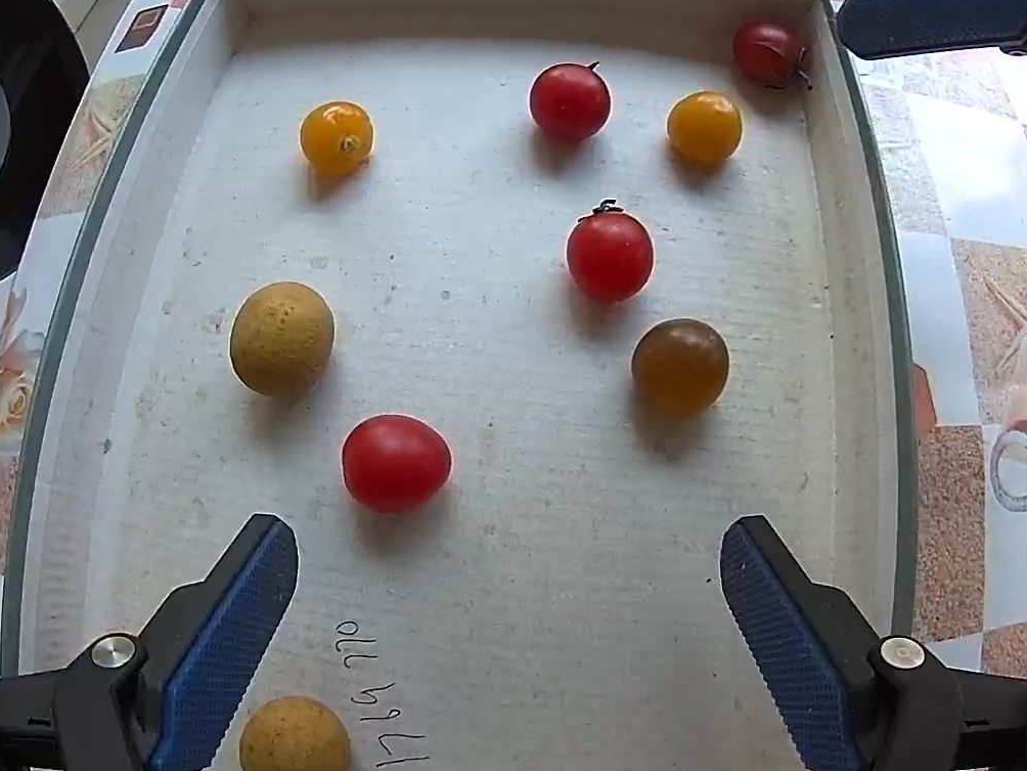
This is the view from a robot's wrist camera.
Q: The yellow cherry tomato located at (x=339, y=134) and the red cherry tomato located at (x=612, y=255): distance? Tell me briefly.
A: Roughly 8.3 cm.
Q: the red cherry tomato located at (x=612, y=255) broader than 1 cm
Reply YES or NO.
A: YES
Q: Can you tell how far the yellow cherry tomato located at (x=339, y=134) is from the camera? Tell me briefly.
A: 16.5 cm from the camera.
Q: How much distance separates the camera from the red cherry tomato located at (x=612, y=255)? Tell me briefly.
A: I'd say 14.9 cm.
